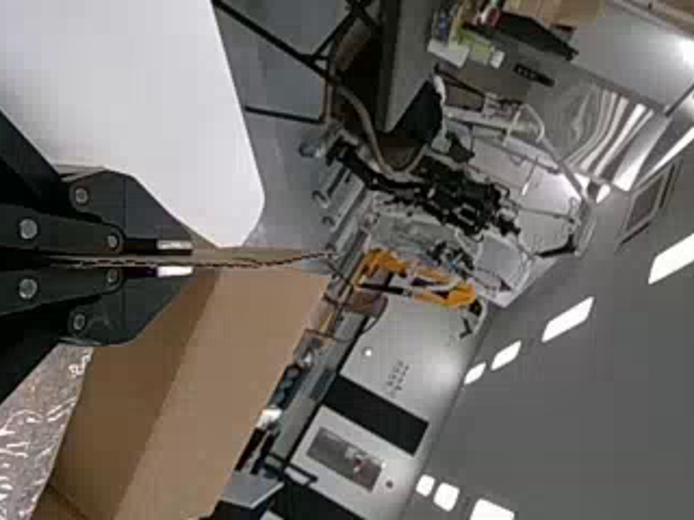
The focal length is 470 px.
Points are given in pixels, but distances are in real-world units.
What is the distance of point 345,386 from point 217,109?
8.09 meters

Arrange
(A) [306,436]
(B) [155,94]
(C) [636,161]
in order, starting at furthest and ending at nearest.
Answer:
(A) [306,436]
(C) [636,161]
(B) [155,94]

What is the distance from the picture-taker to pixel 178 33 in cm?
40.4

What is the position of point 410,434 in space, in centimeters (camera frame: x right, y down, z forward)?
(113.1, 305.7, 814.8)

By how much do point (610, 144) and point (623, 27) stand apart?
1.71 m

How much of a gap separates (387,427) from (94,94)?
27.620 feet

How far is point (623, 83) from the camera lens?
440.1 cm

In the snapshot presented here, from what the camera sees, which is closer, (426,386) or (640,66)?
(640,66)

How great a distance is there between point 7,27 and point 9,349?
26.7 centimetres

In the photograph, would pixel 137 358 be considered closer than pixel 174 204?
No

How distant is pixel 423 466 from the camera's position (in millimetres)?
8034

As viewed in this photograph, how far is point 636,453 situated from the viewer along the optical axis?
283.8cm

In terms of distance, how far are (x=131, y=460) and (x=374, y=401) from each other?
798.0 centimetres

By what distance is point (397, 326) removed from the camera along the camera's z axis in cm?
842.6

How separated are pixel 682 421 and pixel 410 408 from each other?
5984 mm

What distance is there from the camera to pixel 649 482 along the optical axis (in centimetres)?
257.8

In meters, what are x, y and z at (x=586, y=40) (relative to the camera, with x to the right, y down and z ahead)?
(2.305, -2.121, 4.317)

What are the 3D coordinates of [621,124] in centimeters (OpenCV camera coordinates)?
(328.0, -162.4, 534.8)

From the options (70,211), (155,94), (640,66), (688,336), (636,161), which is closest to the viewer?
(70,211)

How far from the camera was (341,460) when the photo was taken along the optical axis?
8.01 m

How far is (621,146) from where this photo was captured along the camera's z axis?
5584mm

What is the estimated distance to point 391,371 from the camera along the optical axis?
8354mm

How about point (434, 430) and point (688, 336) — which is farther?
point (434, 430)
